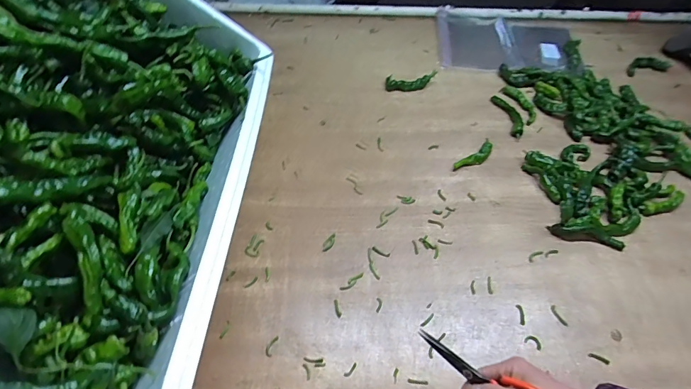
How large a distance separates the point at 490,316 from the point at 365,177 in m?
0.326

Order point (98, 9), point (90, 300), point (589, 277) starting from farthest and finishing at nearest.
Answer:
point (589, 277)
point (98, 9)
point (90, 300)

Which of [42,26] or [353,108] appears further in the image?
[353,108]

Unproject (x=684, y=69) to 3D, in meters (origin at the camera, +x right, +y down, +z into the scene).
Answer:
(0.914, -0.336, 1.103)

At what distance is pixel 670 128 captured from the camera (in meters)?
0.865

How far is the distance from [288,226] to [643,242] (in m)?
0.644

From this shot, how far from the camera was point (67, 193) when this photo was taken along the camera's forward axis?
409 millimetres

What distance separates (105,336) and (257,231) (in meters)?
0.339

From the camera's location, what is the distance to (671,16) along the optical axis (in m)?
1.353

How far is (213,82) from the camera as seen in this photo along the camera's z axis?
0.624 metres

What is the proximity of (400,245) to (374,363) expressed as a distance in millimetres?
204

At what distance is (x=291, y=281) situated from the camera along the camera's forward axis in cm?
65.2

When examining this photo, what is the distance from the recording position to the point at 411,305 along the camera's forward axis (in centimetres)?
64.1

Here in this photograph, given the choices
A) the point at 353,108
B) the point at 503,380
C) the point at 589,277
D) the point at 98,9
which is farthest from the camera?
the point at 353,108

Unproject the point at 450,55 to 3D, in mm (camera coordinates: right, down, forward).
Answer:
(326, -432, 1266)

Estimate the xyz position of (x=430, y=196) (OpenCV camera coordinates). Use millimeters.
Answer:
(161, 3, 771)

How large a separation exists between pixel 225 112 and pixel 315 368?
38.0cm

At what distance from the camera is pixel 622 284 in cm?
69.4

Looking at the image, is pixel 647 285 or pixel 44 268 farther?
pixel 647 285

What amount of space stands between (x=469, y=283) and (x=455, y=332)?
8.8 cm

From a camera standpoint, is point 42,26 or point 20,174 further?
point 42,26

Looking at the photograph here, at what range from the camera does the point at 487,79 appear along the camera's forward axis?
1.022 metres

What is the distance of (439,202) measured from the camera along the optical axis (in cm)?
76.6
